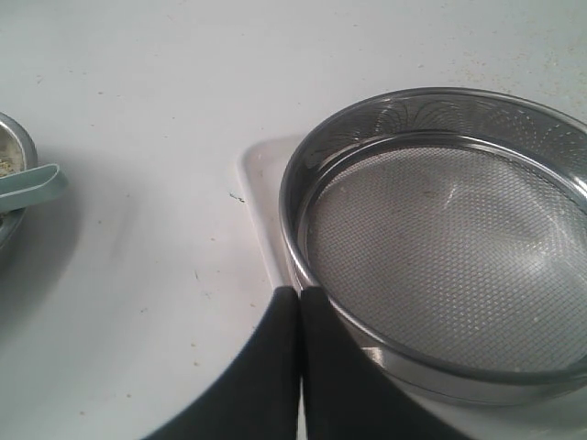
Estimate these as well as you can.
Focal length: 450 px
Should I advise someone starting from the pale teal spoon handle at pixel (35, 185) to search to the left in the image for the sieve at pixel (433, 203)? no
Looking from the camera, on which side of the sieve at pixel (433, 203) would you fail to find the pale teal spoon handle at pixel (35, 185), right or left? right
